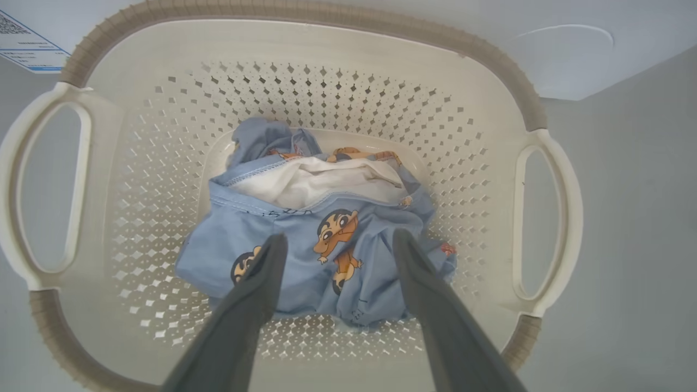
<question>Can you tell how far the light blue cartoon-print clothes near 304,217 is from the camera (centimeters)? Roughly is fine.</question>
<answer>About 19 centimeters.</answer>
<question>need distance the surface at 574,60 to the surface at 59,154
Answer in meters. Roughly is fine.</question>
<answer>About 0.49 meters.</answer>
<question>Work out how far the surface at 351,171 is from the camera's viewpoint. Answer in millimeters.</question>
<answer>About 208 millimeters.</answer>
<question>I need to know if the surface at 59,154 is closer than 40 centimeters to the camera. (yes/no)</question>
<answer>Yes.</answer>
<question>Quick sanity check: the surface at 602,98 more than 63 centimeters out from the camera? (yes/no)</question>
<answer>No.</answer>
